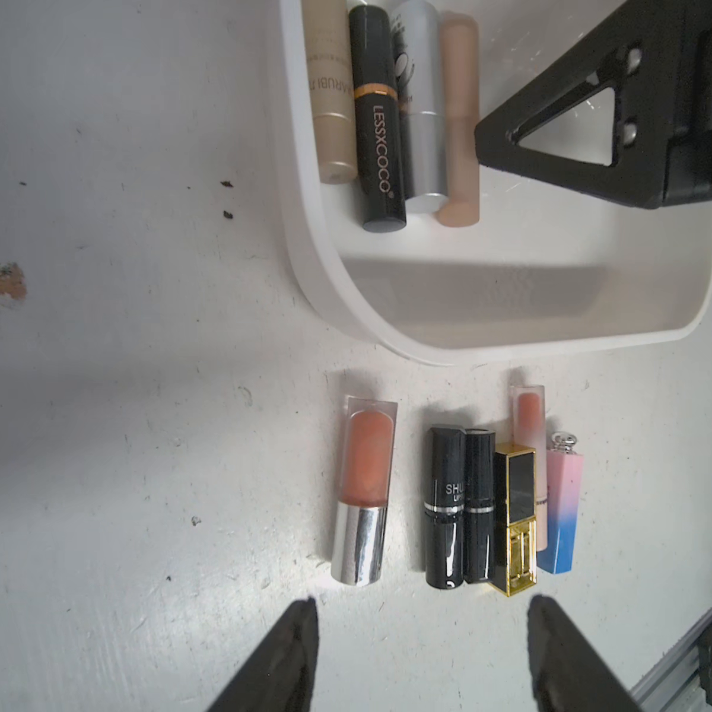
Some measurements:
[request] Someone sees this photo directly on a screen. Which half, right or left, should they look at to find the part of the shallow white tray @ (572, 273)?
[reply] Right.
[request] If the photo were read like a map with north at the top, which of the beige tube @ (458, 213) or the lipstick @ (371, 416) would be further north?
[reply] The beige tube.
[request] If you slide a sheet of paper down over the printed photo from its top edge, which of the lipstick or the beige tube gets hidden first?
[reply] The beige tube.
